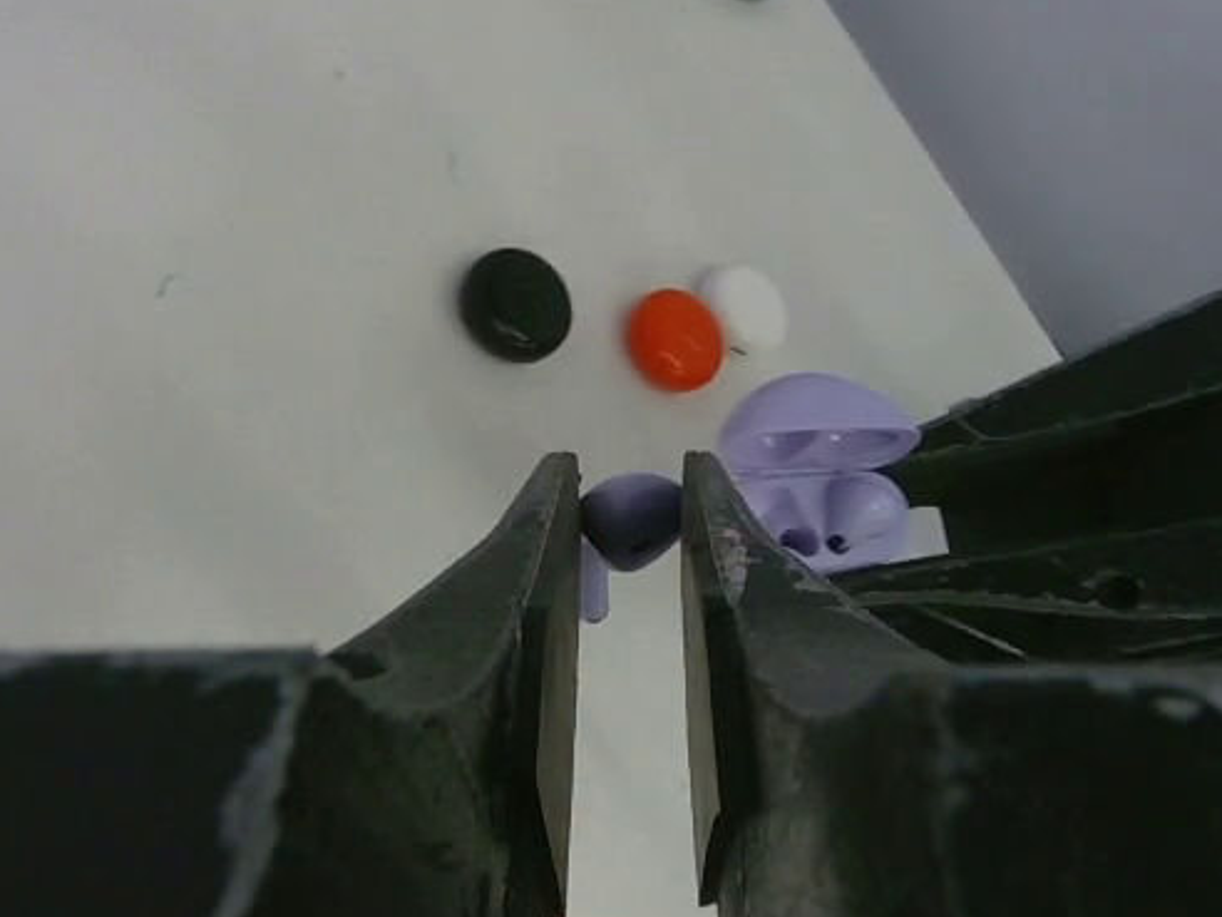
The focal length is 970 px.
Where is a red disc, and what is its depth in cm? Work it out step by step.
Pixel: (671, 331)
Edge pixels: (638, 305), (712, 378)
Span in the image = √((712 - 638)² + (378 - 305)²) = 104 px
Real span ≈ 4.7 cm
Depth = focal length × real span / span in the image = 970 × 4.7 / 104 = 43.8 cm
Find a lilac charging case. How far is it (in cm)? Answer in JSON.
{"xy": [805, 443], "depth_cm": 20.2}
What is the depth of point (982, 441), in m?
0.221
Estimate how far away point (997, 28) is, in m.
0.672
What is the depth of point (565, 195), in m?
0.454
